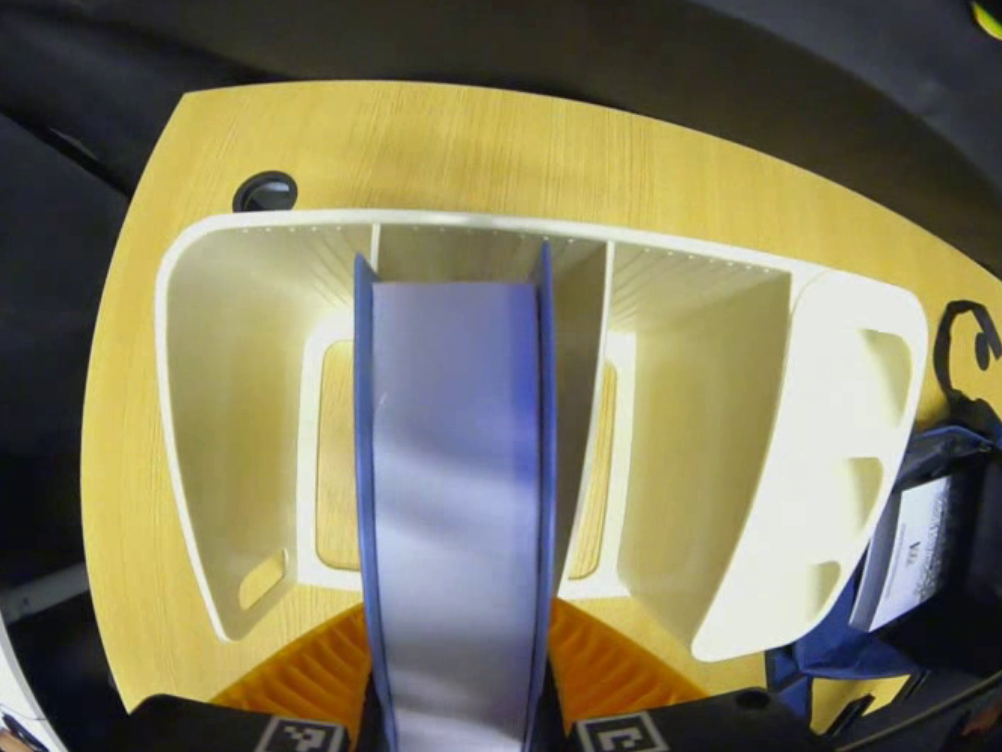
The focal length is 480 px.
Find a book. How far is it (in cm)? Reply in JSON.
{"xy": [453, 514], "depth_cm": 9.3}
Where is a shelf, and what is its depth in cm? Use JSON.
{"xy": [227, 453], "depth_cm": 20.2}
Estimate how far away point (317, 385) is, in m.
0.30
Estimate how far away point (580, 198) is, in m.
0.32
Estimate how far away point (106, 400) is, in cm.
29.4
